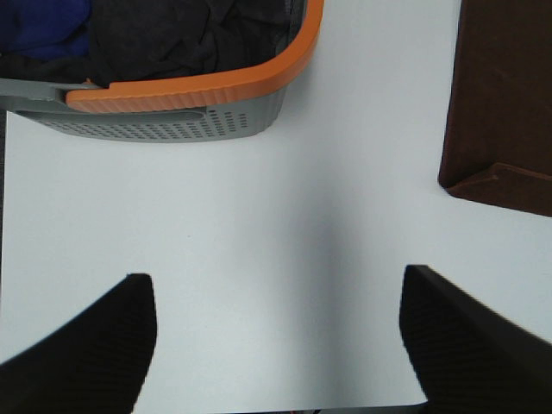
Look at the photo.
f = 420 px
How far is point (249, 154) to point (200, 135)? Reply in plain English. In the real scene, point (249, 154) and point (200, 135) are separated by 0.061m, point to point.
Could you estimate how far point (210, 395) is from the camera? Reply in plain English. In this image, the depth of point (210, 395) is roughly 0.397m.
how far away is point (200, 135) from the camera in this shot
Reply in plain English. Measured from the camera, point (200, 135) is 0.382m away.
Give me the range from the camera to point (214, 166). Reply in plain English. Looking through the camera, point (214, 166) is about 0.423m away.
Which lies at the greater depth: point (482, 51) or point (63, 52)? Reply in plain English. Of point (482, 51) and point (63, 52), the more remote from the camera is point (482, 51).
